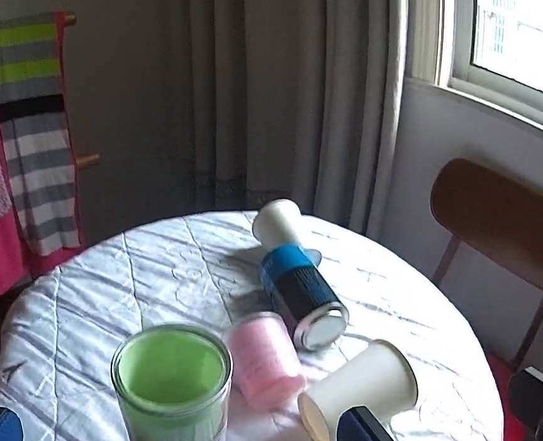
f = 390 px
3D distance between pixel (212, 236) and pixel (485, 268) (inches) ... 27.5
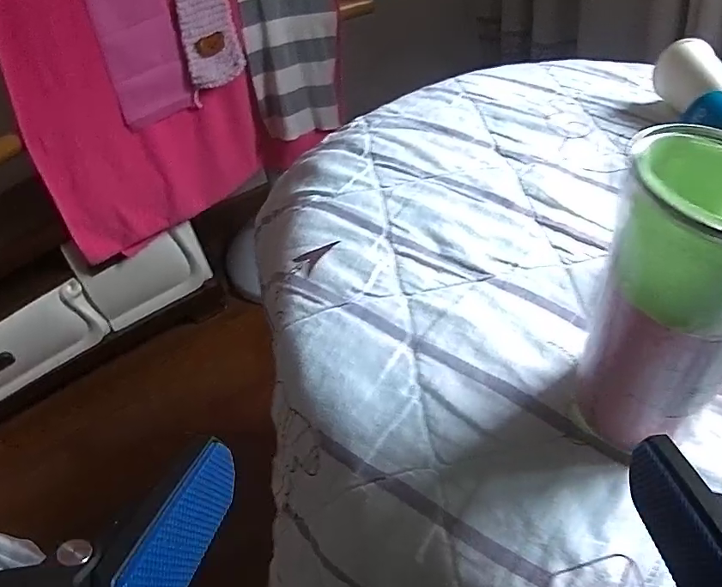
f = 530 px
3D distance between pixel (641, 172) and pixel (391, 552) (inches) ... 7.0
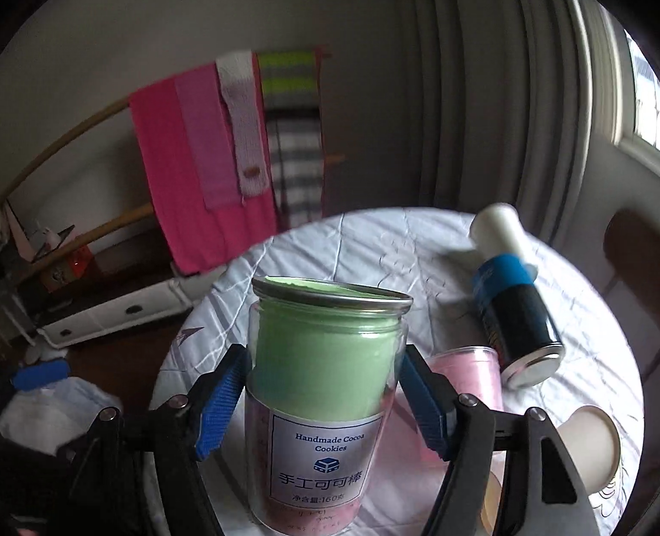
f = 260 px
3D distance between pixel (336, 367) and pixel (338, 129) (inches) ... 50.5
